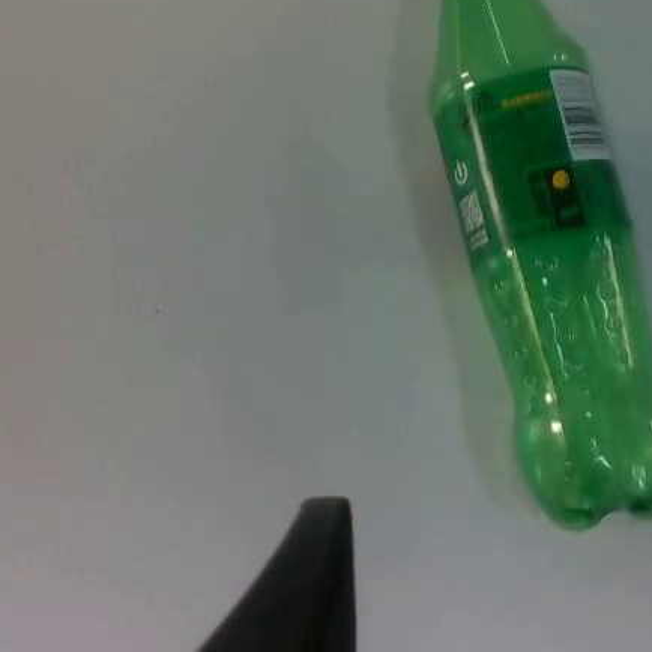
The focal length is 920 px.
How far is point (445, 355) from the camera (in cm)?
36.3
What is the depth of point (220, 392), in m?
0.346
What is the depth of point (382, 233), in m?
0.369
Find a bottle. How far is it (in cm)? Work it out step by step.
Position in the image: (604, 440)
Opposite edges: (466, 246), (622, 201)
Apparent span = √((622 − 466)² + (246 − 201)²) = 162 px
Actual span ≈ 5.7 cm
Distance from the camera = focal length × actual span ÷ apparent span = 920 × 5.7 ÷ 162 = 32.4 cm
